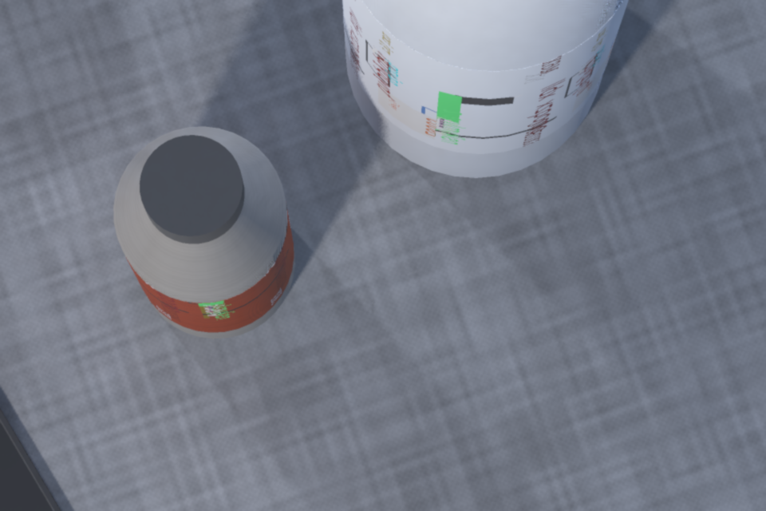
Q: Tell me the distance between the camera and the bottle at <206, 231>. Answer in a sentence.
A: From the viewpoint of this photo, the bottle at <206, 231> is 32.3 inches away.
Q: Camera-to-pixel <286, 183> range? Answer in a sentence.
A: Seen from the camera, pixel <286, 183> lies at a depth of 37.7 inches.
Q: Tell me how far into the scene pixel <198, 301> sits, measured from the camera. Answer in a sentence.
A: Along the camera's viewing axis, pixel <198, 301> is 34.1 inches out.
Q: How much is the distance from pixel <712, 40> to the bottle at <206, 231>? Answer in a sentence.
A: From pixel <712, 40> to the bottle at <206, 231> it is 9.0 inches.
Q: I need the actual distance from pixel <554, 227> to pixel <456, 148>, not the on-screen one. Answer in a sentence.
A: Taking depth into account, pixel <554, 227> and pixel <456, 148> are 2.3 inches apart.
